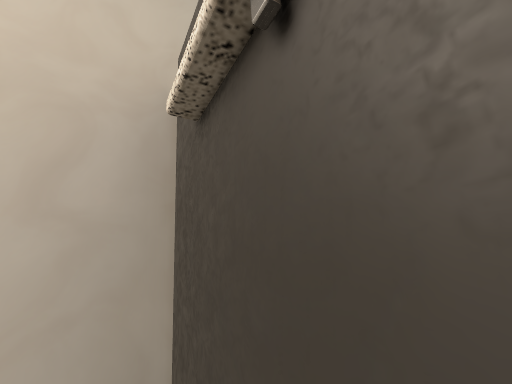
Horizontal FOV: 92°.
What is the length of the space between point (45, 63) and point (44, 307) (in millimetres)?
992

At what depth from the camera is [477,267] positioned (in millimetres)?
174

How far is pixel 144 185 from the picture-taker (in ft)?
3.731

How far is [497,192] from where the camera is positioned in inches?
6.60

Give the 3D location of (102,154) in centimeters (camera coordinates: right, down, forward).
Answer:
(-67.3, -16.4, 108.2)

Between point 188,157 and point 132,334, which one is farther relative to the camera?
point 132,334

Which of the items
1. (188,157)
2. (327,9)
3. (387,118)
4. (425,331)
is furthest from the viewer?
(188,157)

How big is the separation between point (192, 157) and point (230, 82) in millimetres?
320

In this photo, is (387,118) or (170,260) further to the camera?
(170,260)

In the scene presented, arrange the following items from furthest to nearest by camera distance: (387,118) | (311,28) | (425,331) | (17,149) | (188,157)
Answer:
1. (17,149)
2. (188,157)
3. (311,28)
4. (387,118)
5. (425,331)

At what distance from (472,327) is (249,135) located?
41.1 cm

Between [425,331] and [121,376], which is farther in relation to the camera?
[121,376]

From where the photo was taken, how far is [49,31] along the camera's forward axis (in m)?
1.103

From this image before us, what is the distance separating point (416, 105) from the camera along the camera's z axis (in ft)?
0.715

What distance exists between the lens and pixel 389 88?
0.791 feet

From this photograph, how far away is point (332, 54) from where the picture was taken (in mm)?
310

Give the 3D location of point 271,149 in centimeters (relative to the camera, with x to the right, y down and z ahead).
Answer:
(2.6, -7.1, 41.5)

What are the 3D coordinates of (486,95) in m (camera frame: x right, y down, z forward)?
(0.165, -0.069, 0.177)

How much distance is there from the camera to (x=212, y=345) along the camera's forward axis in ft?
1.852

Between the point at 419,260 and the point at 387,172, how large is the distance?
82 millimetres

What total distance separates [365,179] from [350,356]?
0.184 meters

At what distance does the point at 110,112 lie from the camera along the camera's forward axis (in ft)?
3.758

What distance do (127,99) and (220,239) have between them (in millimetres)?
1003
